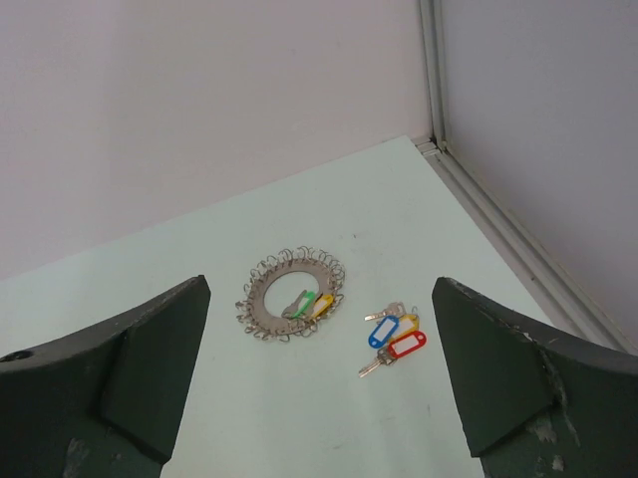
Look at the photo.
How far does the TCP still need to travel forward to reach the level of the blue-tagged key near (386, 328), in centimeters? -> Around 13.9 cm to go.
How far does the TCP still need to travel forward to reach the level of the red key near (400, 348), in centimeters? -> Around 11.2 cm to go.
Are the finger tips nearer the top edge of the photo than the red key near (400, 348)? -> Yes.
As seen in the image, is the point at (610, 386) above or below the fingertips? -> In the image, the point at (610, 386) is below the fingertips.
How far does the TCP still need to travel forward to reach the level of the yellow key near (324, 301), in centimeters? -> Around 19.3 cm to go.
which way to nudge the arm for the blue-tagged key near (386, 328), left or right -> Should be right.
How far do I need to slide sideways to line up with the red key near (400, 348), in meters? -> For the red key near (400, 348): 0.092 m to the right.
